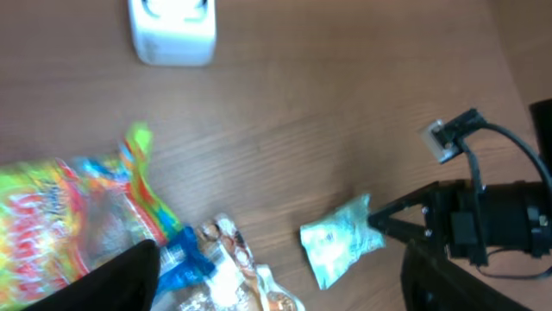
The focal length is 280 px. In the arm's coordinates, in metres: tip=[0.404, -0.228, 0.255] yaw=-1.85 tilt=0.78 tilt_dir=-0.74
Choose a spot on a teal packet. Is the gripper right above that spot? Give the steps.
Teal packet: pixel (338, 238)
Going straight down, the gripper lands at: (188, 230)
Gap right in the image ≈ 0.194 m
Gap up in the image ≈ -0.011 m
Image right, in the arm's axes = (cos(yaw), sin(yaw)) = (cos(-1.85), sin(-1.85)) = (-0.276, -0.961)
Image up, in the arm's axes = (-sin(yaw), cos(yaw)) = (0.961, -0.276)
Move = gap right * image right + gap up * image up = 0.194 * (-0.276, -0.961) + (-0.011) * (0.961, -0.276) = (-0.064, -0.183) m
Target = tip + move = (0.404, -0.228) + (-0.064, -0.183) = (0.340, -0.411) m
Distance to move = sqrt((-0.064)^2 + (-0.183)^2) = 0.194 m
Lined up (within 0.02 m)? 0.194 >= 0.02, so no
